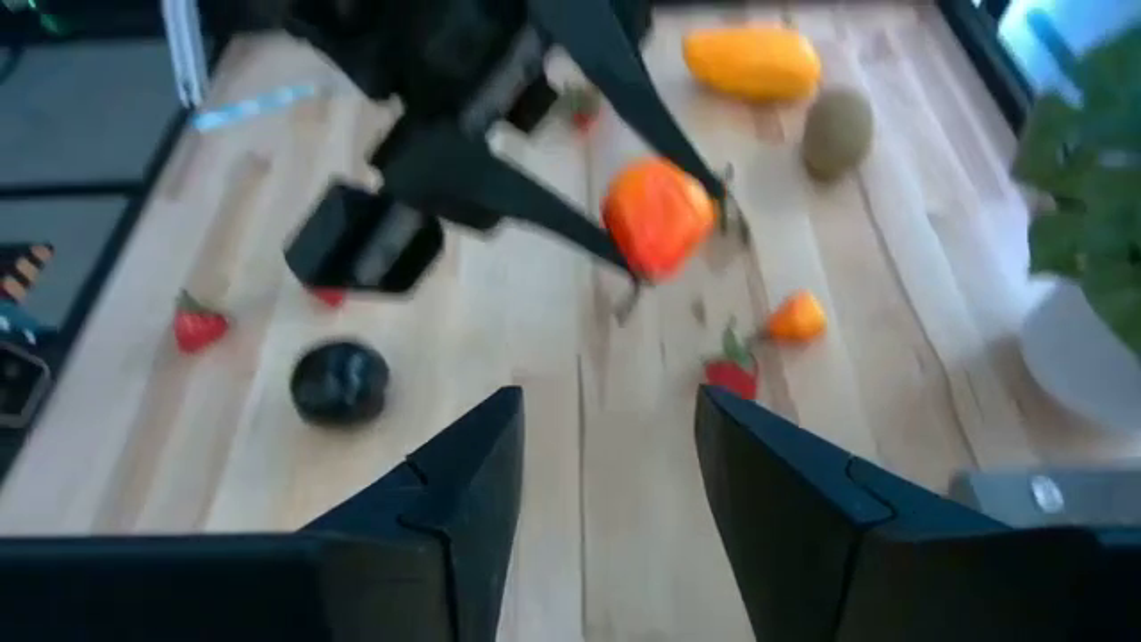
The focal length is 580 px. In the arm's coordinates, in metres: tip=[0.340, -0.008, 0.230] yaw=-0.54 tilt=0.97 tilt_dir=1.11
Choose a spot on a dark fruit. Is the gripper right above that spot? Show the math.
Dark fruit: at (339, 382)
Going straight down, the gripper lands at: (635, 613)
Error right in the picture: about -0.165 m
Error up in the picture: about 0.116 m
Picture right, in the arm's axes = (cos(yaw), sin(yaw)) = (cos(-0.54), sin(-0.54)) = (0.858, -0.514)
Picture up, in the arm's axes = (-sin(yaw), cos(yaw)) = (0.514, 0.858)
Move = error right * picture right + error up * picture up = -0.165 * (0.858, -0.514) + 0.116 * (0.514, 0.858) = (-0.082, 0.184) m
Goal = tip + move = (0.340, -0.008) + (-0.082, 0.184) = (0.258, 0.176) m
Distance to move = sqrt((-0.082)^2 + 0.184^2) = 0.201 m
Lined up (within 0.02 m)? 0.201 >= 0.02, so no
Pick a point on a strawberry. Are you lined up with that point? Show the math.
Strawberry: at (200, 323)
Going straight down, the gripper lands at: (635, 613)
Error right in the picture: about -0.286 m
Error up in the picture: about 0.175 m
Picture right, in the arm's axes = (cos(yaw), sin(yaw)) = (cos(-0.54), sin(-0.54)) = (0.858, -0.514)
Picture up, in the arm's axes = (-sin(yaw), cos(yaw)) = (0.514, 0.858)
Move = error right * picture right + error up * picture up = -0.286 * (0.858, -0.514) + 0.175 * (0.514, 0.858) = (-0.155, 0.297) m
Goal = tip + move = (0.340, -0.008) + (-0.155, 0.297) = (0.185, 0.289) m
Distance to move = sqrt((-0.155)^2 + 0.297^2) = 0.335 m
Lined up (within 0.02 m)? 0.335 >= 0.02, so no
